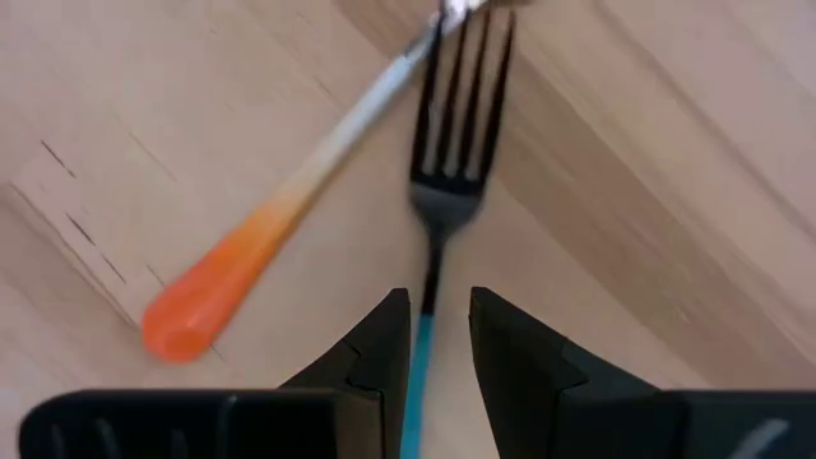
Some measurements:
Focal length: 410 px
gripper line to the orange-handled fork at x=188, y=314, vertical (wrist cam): Down by 1 cm.
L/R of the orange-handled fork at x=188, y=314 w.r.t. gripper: Left.
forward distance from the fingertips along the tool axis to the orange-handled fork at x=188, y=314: 1 cm.
